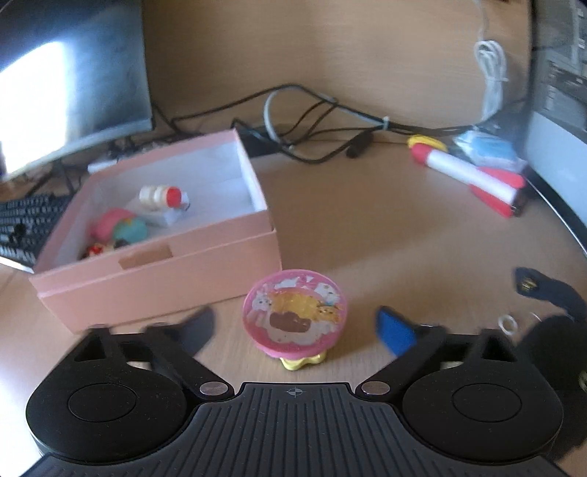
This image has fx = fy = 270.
Given the pink disc toy at [295, 312] and the pink box at [165, 264], return the one farther from the camera.
[1] the pink disc toy [2] the pink box
Answer: 2
How do pixel [475, 341] and pixel [375, 284] compare, which is closer to the camera?
[1] pixel [375, 284] [2] pixel [475, 341]
Answer: 2
Relative to the camera, is pixel [309, 329] nearer than pixel [281, 254]?
[1] No [2] Yes
Answer: 2
distance from camera to pixel [137, 289]?
[1] 0.106 metres [2] 0.171 metres
Answer: 2
What is the direct line distance between the pink box at [165, 264] and the pink disc toy at [295, 312]?
[1] 0.091 metres [2] 0.042 metres
Answer: 1
